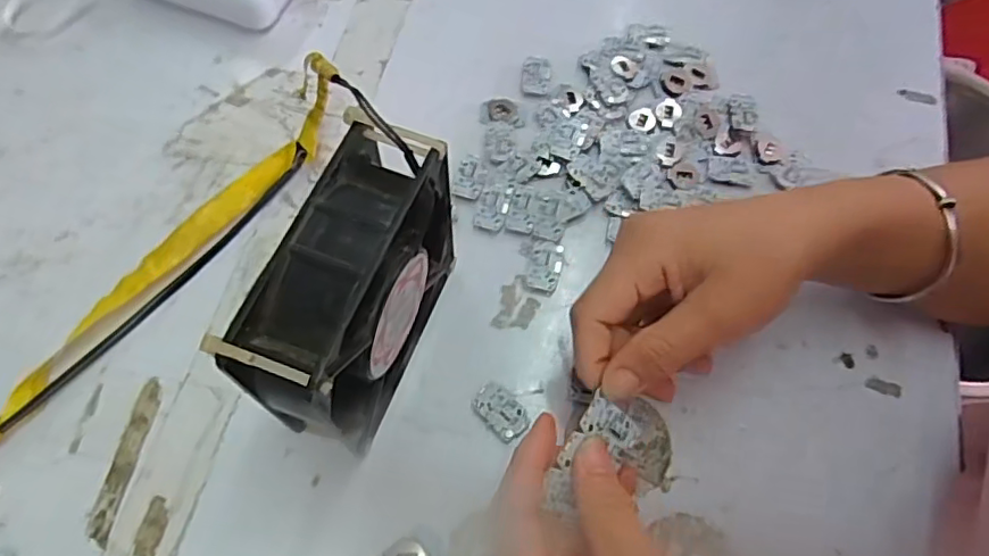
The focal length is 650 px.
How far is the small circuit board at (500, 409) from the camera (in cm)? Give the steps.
Edges: (479, 390), (522, 433)
True span ≈ 3.2 cm
Span in the image = √((522 − 479)² + (433 − 390)²) = 61 px
Distance from the camera = focal length × true span ÷ span in the image = 650 × 3.2 ÷ 61 = 34.1 cm
